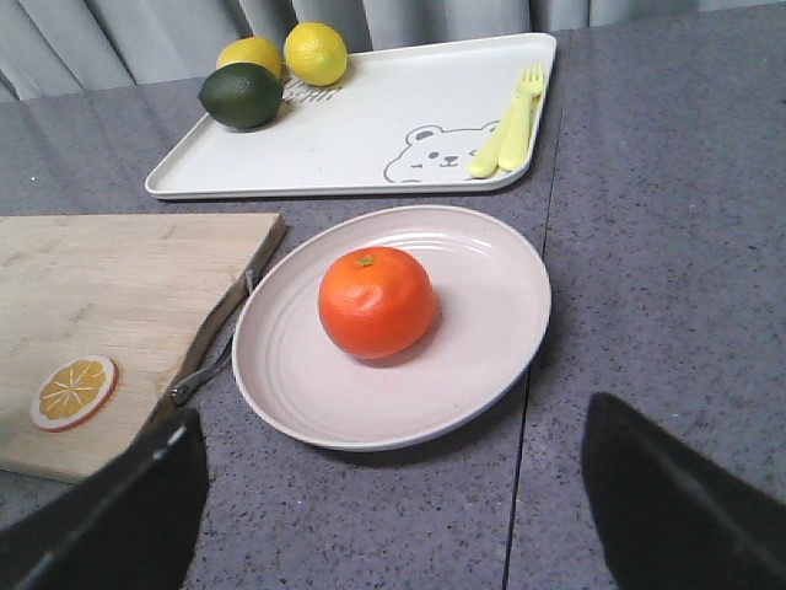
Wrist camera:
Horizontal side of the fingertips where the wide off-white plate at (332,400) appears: left
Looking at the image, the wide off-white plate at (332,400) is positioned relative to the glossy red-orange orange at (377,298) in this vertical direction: down.
